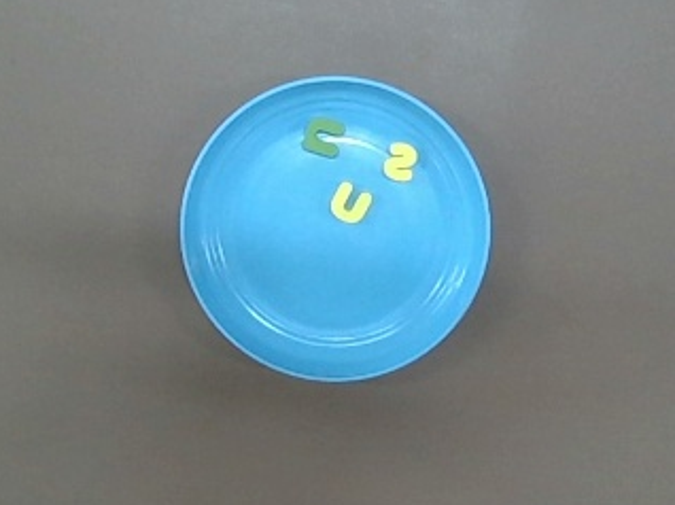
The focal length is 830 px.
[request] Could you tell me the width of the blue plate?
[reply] 19.7 cm
